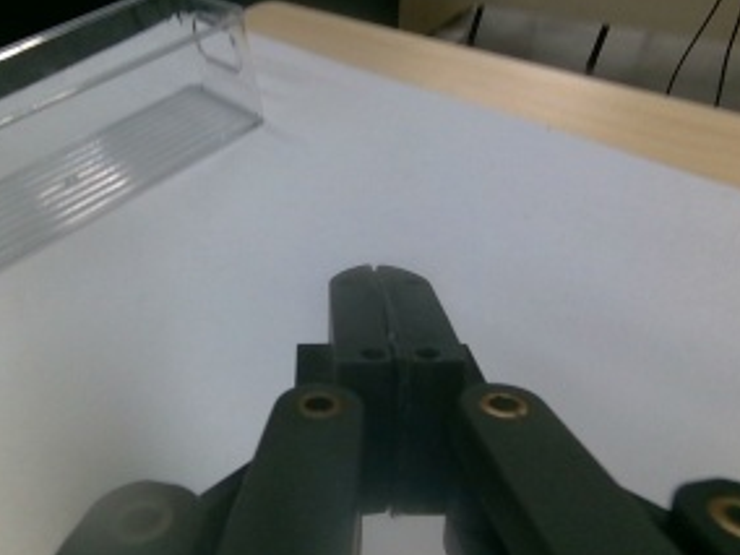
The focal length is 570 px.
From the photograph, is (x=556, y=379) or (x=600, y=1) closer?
(x=556, y=379)

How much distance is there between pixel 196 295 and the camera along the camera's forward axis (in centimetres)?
26.8

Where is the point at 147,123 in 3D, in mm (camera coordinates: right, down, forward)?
(-146, -100, 358)

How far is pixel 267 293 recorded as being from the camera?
0.265 metres

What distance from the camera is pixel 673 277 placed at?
9.87 inches

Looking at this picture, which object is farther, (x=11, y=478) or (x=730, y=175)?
(x=730, y=175)

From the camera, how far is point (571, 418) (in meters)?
0.208

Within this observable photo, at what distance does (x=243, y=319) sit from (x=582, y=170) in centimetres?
19.3

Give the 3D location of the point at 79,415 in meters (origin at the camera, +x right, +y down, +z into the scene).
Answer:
(-0.121, 0.057, 0.224)

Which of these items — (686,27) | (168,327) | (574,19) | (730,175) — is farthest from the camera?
(574,19)

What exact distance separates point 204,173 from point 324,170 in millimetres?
75

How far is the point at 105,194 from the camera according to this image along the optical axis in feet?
1.061

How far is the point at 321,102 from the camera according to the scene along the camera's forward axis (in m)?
0.386

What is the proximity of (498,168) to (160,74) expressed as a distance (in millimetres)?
202

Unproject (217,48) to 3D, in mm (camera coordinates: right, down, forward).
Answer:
(-90, -135, 327)

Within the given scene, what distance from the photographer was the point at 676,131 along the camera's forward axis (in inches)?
14.12

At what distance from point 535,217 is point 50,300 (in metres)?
0.246

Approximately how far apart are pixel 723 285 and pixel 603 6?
1.358 m

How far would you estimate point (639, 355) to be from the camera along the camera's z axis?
22.4 centimetres

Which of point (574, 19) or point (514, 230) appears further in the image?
point (574, 19)

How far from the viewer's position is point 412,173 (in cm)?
32.0

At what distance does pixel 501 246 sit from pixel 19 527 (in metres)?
0.230

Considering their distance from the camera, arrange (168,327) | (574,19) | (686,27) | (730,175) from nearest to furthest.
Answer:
(168,327) → (730,175) → (686,27) → (574,19)
